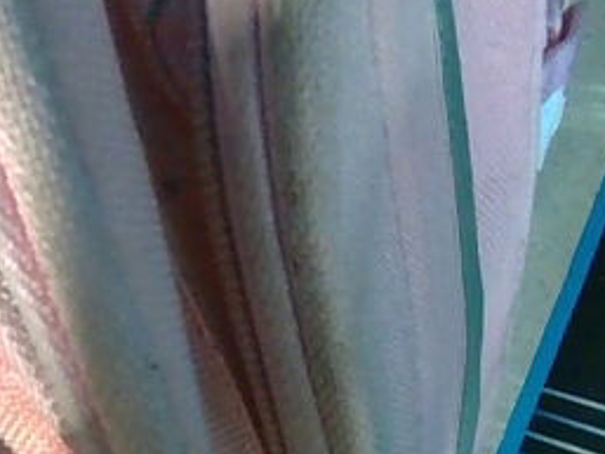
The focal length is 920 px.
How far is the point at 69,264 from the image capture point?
0.066 meters

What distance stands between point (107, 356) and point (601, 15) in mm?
625

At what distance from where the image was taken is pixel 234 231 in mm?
86

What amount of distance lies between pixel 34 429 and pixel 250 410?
2.3 centimetres

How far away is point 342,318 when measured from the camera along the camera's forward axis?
0.089 meters

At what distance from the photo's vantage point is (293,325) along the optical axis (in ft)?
0.289

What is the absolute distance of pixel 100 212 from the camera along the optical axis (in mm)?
67

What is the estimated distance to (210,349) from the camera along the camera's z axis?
0.089 metres

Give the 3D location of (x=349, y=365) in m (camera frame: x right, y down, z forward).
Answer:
(0.004, 0.014, 0.091)

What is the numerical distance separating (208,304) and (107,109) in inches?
1.07

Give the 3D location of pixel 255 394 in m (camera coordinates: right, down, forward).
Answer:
(-0.005, 0.017, 0.090)

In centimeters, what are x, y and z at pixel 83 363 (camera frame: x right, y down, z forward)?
(-1.6, 1.0, 6.7)

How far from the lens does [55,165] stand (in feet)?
0.213

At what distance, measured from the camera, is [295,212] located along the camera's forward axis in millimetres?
85

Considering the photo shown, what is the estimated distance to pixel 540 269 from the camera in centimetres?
64.5
